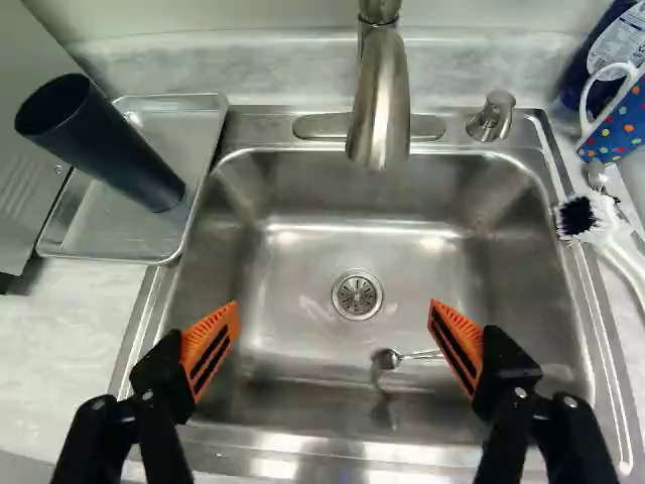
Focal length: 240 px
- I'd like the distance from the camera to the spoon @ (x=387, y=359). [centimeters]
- 48.6 centimeters.
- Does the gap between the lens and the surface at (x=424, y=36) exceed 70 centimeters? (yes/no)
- No.
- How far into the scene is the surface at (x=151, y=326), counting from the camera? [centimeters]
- 32.2 centimeters.
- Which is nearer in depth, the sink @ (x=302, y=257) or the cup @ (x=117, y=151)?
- The cup.
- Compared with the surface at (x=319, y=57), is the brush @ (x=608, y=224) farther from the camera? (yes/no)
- No.
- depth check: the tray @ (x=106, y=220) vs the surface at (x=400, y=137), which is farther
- The tray @ (x=106, y=220).
